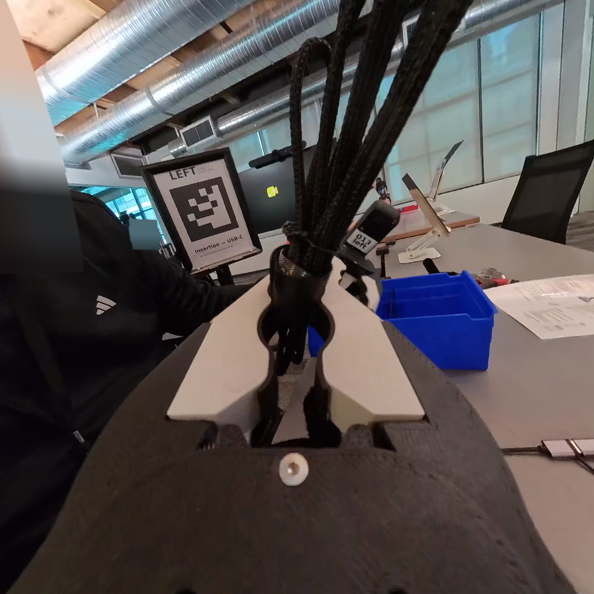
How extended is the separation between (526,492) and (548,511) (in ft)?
0.058

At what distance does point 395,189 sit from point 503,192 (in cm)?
170.1

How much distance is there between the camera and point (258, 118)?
13.879 ft

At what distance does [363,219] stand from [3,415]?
1.497 feet

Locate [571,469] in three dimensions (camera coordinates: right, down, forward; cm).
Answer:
(26.1, 16.4, 23.7)

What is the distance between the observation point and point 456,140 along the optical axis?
4159mm

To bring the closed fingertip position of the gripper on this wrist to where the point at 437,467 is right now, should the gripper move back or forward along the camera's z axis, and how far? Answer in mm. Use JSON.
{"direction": "back", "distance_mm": 99}

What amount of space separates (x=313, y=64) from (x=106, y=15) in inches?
113.88

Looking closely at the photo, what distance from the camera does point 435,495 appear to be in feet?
0.151

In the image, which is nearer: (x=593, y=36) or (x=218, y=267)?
(x=218, y=267)

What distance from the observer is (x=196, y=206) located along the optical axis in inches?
28.80

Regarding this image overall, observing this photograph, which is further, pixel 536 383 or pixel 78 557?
pixel 536 383

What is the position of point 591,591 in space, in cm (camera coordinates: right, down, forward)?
(20.1, 20.1, 17.0)

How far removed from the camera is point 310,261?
88mm

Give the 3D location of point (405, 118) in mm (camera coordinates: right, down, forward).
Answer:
(27, -44, 62)

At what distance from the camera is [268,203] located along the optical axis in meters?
3.866

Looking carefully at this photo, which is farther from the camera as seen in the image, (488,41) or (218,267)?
(488,41)

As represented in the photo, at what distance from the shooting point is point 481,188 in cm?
421.2

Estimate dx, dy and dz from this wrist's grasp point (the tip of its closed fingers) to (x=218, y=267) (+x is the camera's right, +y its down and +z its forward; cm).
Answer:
(-25.0, -7.8, 63.8)

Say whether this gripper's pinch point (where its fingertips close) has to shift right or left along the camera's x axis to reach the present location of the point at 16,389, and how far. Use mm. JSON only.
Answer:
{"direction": "left", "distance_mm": 285}

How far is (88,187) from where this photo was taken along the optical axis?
14.847 ft

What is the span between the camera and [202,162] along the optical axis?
71.0cm

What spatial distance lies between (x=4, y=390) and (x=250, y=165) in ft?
13.117

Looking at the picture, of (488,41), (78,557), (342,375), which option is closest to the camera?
(78,557)

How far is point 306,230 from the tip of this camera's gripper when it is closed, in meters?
0.066

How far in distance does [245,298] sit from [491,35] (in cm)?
592.7

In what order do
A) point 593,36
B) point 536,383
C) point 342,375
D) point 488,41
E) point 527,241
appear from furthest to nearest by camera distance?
point 488,41 > point 593,36 > point 527,241 > point 536,383 > point 342,375
